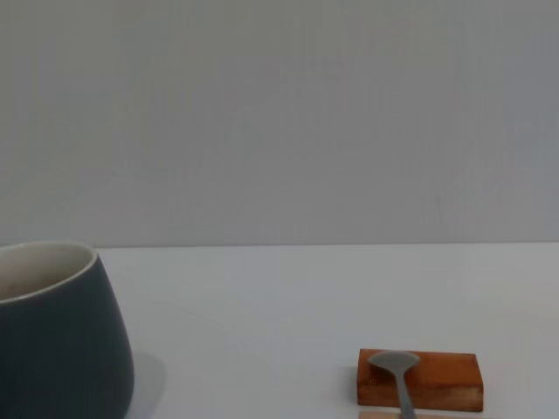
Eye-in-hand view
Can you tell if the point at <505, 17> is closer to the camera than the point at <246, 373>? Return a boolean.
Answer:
false
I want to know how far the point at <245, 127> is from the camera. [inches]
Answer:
18.1 inches
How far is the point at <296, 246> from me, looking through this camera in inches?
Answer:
19.5 inches
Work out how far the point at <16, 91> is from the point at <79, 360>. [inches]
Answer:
12.9 inches
